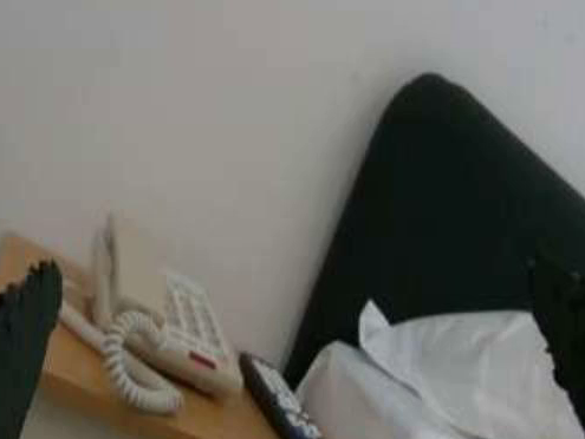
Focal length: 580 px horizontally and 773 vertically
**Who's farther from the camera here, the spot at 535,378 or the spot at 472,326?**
The spot at 472,326 is the more distant one.

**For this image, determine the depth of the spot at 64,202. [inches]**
Somewhere near 28 inches.

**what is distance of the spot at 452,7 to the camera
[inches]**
Roughly 35 inches from the viewpoint.

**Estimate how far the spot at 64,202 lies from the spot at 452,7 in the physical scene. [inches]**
My estimate is 23 inches.

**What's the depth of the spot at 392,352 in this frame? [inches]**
32 inches from the camera.

